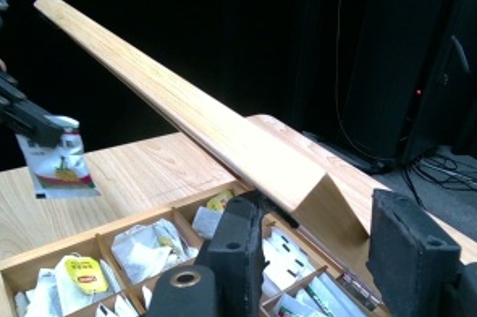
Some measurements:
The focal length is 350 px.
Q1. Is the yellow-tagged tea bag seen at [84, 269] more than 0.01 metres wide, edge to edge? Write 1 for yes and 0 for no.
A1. 1

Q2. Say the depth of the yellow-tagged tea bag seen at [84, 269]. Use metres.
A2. 0.274

